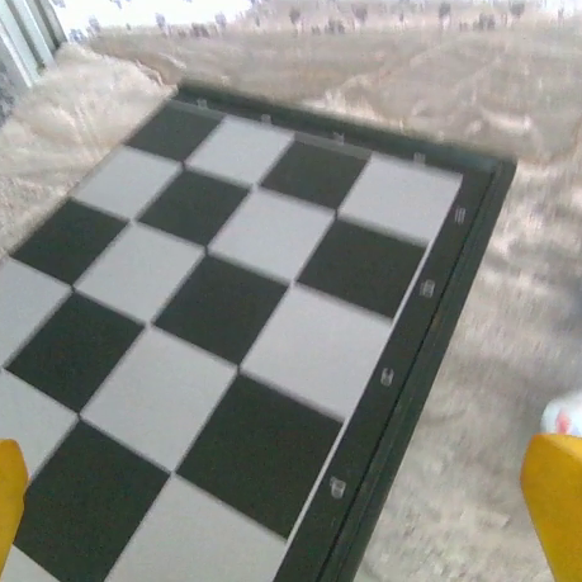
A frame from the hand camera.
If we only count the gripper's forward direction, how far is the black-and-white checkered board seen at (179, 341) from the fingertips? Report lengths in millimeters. 84 mm.
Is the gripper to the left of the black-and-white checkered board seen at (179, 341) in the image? No.
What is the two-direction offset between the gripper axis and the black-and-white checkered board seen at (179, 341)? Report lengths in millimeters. Left: 33 mm, down: 27 mm.
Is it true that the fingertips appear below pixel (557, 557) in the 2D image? No.
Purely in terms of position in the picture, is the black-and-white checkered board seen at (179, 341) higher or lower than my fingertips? Higher.
